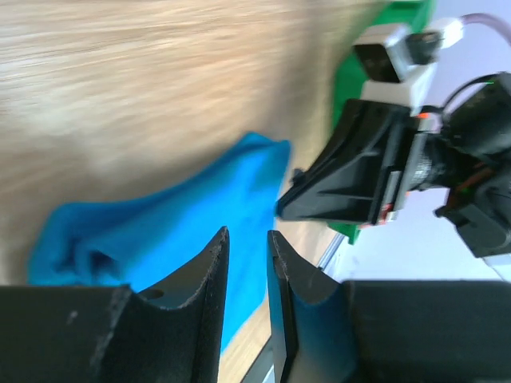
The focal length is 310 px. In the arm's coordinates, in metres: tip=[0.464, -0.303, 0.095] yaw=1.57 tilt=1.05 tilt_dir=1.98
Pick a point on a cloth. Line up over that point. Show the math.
Cloth: pixel (133, 241)
Going straight down, the gripper lands at: (142, 191)
Gap right in the image ≈ -0.026 m
Gap up in the image ≈ -0.010 m
Image right, in the arm's axes = (cos(yaw), sin(yaw)) = (cos(1.57), sin(1.57)) = (0.001, 1.000)
Image up, in the arm's axes = (-sin(yaw), cos(yaw)) = (-1.000, 0.001)
Move = gap right · image right + gap up · image up = -0.026 · (0.001, 1.000) + (-0.010) · (-1.000, 0.001) = (0.010, -0.026) m
Goal = tip + move = (0.464, -0.303) + (0.010, -0.026) = (0.474, -0.329) m
Distance to move = √(0.010² + (-0.026)²) = 0.028 m
Lined up to begin with (within 0.02 m)? 0.028 ≥ 0.02, so no
